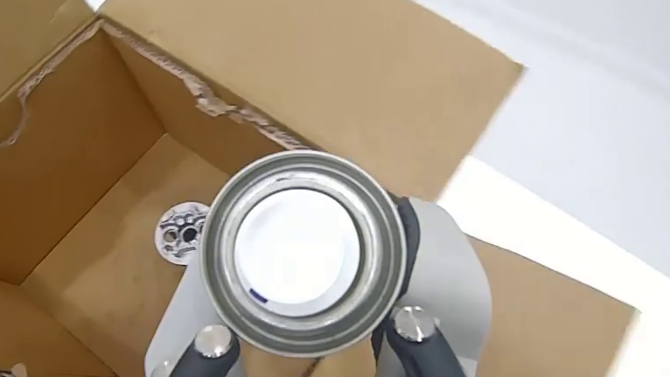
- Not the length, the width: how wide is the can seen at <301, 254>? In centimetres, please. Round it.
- around 5cm
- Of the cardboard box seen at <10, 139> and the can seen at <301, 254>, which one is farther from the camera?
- the cardboard box
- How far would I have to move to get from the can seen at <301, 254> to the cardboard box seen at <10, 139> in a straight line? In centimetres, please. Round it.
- around 34cm
